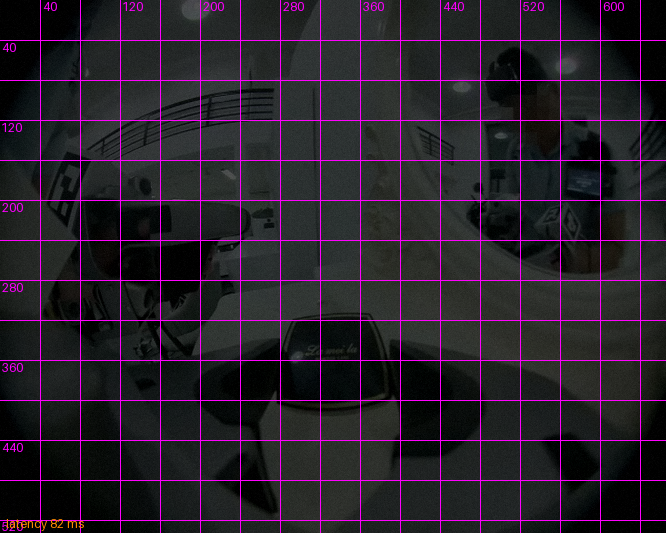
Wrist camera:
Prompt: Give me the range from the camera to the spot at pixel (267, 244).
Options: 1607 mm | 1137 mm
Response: 1137 mm

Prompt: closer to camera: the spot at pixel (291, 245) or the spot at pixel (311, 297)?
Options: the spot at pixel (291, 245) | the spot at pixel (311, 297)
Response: the spot at pixel (311, 297)

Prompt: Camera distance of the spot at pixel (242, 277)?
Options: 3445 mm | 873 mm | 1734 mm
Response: 873 mm

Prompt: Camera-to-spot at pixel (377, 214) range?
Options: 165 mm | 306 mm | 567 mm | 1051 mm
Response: 306 mm

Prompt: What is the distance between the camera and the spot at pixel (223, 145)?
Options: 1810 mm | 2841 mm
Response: 1810 mm

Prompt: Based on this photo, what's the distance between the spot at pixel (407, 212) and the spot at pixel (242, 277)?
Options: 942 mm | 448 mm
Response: 942 mm

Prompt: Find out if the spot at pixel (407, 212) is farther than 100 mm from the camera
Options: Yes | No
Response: Yes

